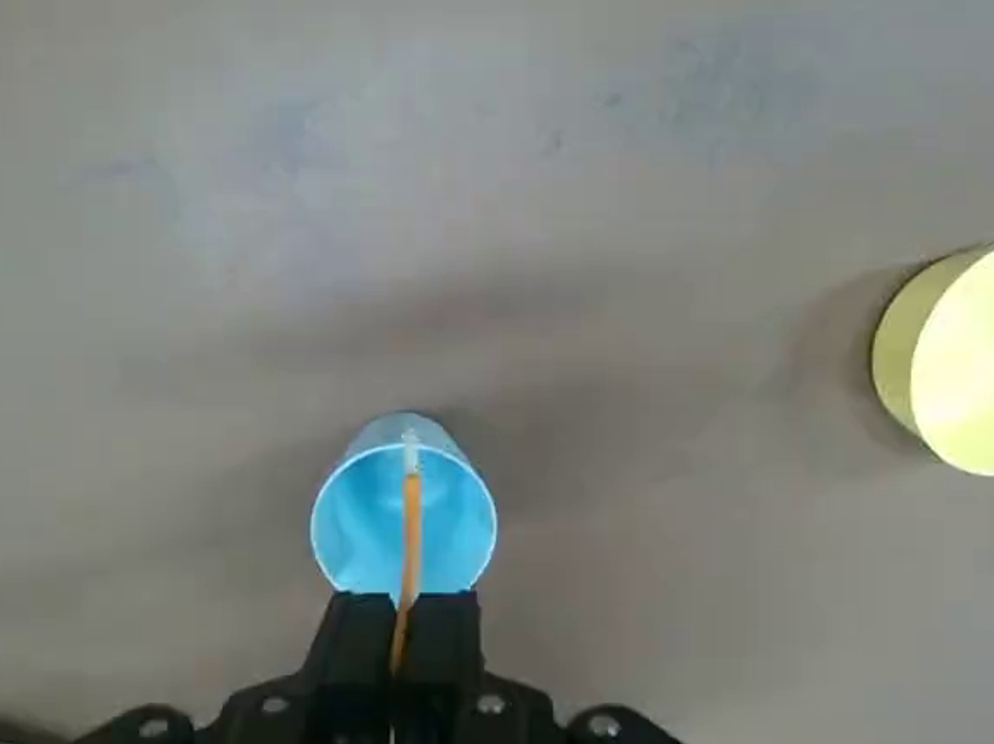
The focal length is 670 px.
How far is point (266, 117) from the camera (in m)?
0.30
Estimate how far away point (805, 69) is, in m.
0.31
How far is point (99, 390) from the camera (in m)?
0.33
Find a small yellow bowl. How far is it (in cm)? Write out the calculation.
Location: (943, 362)
Edge pixels: (931, 264), (931, 452)
Apparent size = 452 − 264 = 188 px
Real size ≈ 9.5 cm
Distance from the camera = focal length × real size / apparent size = 670 × 9.5 / 188 = 33.9 cm
